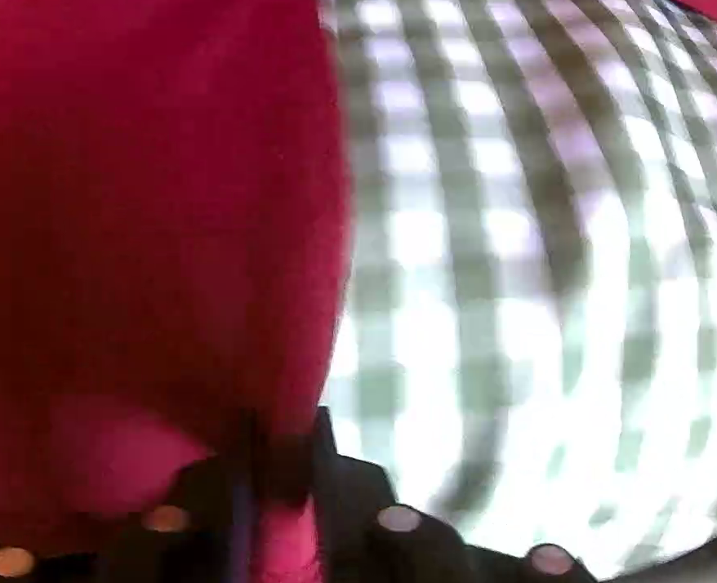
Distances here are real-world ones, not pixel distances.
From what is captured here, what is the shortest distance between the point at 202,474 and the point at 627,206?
0.143m

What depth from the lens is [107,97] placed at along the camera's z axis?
15.4 cm

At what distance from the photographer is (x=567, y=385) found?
0.442 ft

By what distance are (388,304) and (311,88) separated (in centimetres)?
7.5

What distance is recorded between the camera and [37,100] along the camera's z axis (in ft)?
0.496

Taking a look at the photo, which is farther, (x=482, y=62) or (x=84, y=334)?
(x=482, y=62)

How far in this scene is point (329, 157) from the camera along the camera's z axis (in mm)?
143

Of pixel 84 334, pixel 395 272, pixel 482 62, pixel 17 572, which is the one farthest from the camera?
pixel 482 62

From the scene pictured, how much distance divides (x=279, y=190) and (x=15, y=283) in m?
0.085

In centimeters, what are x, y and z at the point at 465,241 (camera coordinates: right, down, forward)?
(3.3, -1.5, 14.9)

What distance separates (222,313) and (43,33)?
0.528 feet

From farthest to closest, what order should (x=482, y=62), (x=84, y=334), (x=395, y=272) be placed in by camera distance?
(x=482, y=62), (x=395, y=272), (x=84, y=334)

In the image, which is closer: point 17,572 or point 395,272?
point 17,572

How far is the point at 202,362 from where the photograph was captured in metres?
0.123

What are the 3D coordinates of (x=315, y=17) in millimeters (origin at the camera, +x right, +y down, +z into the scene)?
(-13, -107, 176)

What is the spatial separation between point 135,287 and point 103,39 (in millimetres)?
116

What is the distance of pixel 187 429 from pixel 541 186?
12.8 centimetres

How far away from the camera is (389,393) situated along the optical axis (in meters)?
0.138

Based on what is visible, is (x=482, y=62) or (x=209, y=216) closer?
(x=209, y=216)

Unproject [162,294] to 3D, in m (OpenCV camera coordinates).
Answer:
(-0.053, 0.001, 0.129)

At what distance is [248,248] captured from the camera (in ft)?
0.441

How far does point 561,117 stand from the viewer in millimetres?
163

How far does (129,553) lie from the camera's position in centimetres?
6.3
